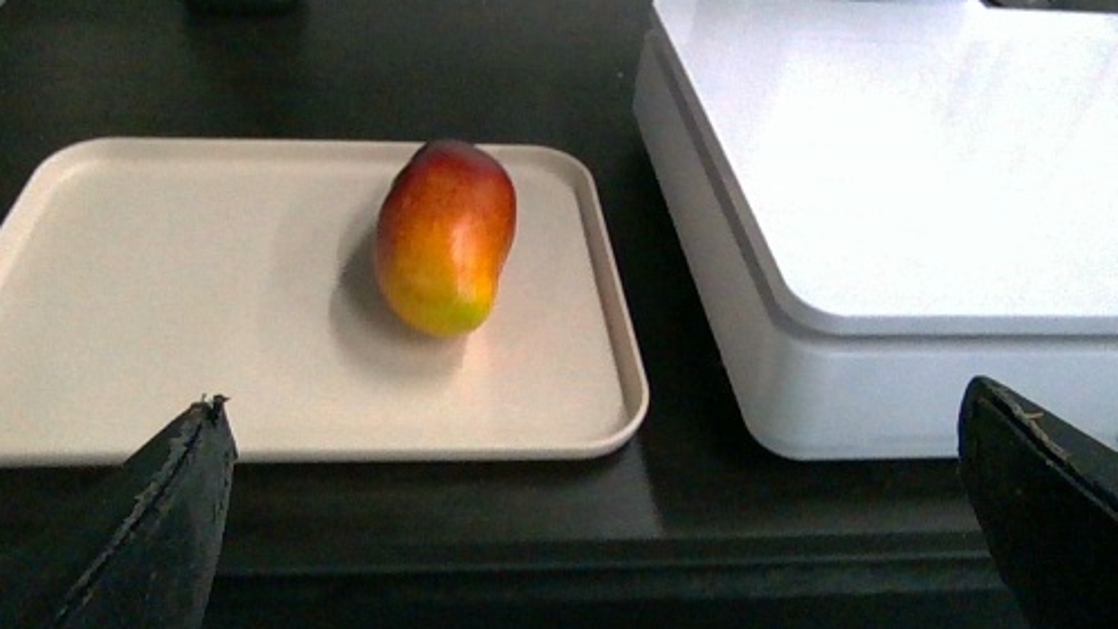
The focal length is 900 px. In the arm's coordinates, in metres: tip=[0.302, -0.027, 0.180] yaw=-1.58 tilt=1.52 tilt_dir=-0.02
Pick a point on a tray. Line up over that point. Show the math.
Tray: pixel (129, 299)
Where the gripper would land: below the image
Offset right in the image ≈ -0.167 m
Offset up in the image ≈ 0.257 m
Image right, in the arm's axes = (cos(yaw), sin(yaw)) = (cos(-1.58), sin(-1.58)) = (-0.009, -1.000)
Image up, in the arm's axes = (-sin(yaw), cos(yaw)) = (1.000, -0.009)
Move = offset right × image right + offset up × image up = -0.167 × (-0.009, -1.000) + 0.257 × (1.000, -0.009) = (0.259, 0.165) m
Goal = tip + move = (0.302, -0.027) + (0.259, 0.165) = (0.561, 0.138) m
Distance to move = √(0.259² + 0.165²) = 0.307 m
Lined up already (within 0.02 m)? 0.307 ≥ 0.02, so no
